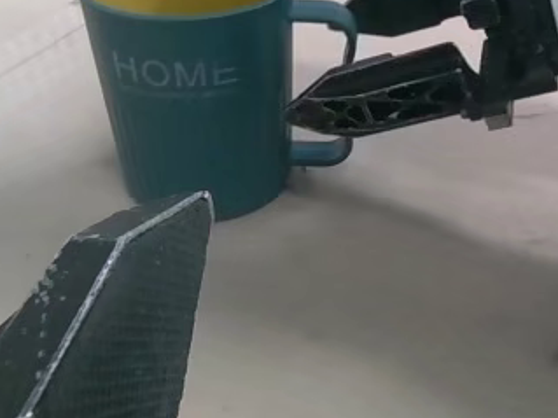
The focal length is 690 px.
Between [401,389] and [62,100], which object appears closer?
[401,389]

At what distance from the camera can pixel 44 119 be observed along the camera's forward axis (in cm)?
35.8

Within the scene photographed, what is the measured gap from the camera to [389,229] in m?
0.275

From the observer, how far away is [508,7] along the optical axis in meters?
0.219

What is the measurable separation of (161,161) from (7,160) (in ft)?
0.291

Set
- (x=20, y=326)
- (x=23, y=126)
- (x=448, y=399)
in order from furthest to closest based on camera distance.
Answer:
1. (x=23, y=126)
2. (x=448, y=399)
3. (x=20, y=326)

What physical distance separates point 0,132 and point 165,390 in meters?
0.296

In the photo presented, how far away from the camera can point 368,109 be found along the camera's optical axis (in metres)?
0.262

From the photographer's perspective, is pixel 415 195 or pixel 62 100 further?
pixel 62 100

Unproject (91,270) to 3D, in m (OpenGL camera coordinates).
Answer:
(-0.018, -0.006, -0.074)

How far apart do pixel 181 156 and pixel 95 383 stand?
8.37 inches

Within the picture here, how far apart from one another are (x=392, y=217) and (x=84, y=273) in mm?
217

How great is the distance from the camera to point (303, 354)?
231mm

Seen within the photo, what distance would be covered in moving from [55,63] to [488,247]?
27.0 cm

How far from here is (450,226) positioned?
0.901ft

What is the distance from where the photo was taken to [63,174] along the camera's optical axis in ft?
1.043

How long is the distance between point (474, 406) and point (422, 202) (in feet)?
0.330

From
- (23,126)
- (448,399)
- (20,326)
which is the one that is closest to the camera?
(20,326)

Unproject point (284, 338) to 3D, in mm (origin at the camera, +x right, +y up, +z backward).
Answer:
(2, -43, -237)

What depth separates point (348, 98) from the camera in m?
0.262

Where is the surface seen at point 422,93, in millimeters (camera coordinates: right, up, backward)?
(52, 42, -246)

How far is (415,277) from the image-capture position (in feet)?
0.833
